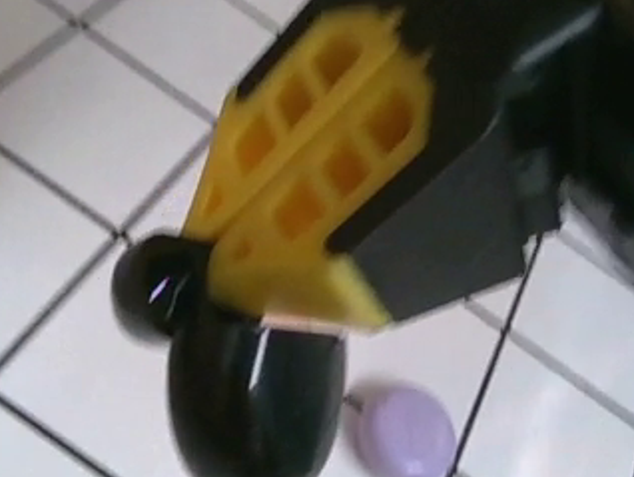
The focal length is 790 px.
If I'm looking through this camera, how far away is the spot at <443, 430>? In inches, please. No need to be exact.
Roughly 15in from the viewpoint.
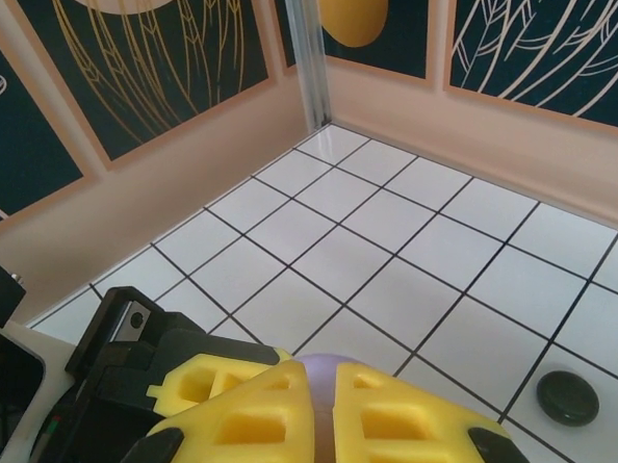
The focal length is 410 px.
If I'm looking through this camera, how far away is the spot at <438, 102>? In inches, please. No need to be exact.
Roughly 25in from the viewpoint.
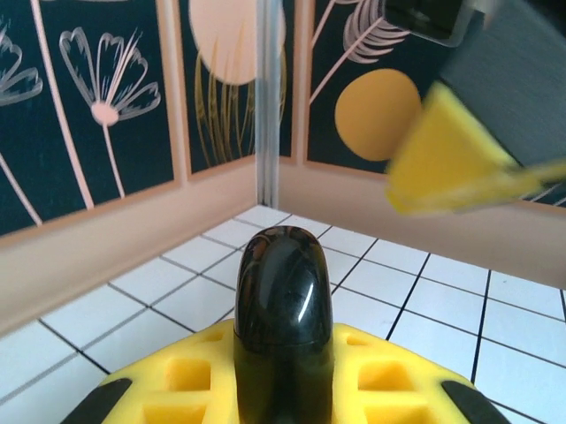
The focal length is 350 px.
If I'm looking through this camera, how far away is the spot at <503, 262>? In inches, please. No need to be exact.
Roughly 26in from the viewpoint.
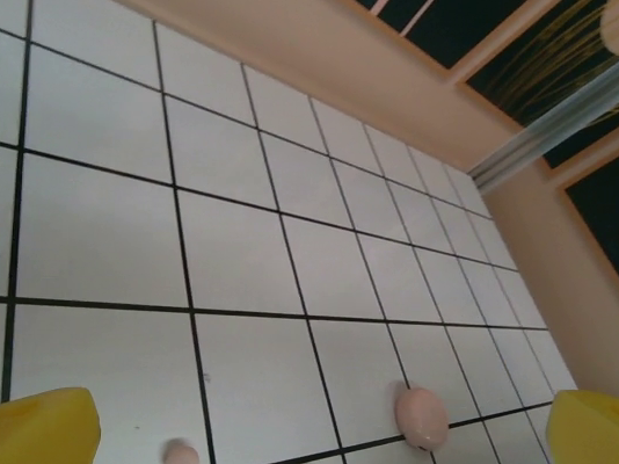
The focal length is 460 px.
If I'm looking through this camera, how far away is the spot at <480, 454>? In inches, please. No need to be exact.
Roughly 16in from the viewpoint.
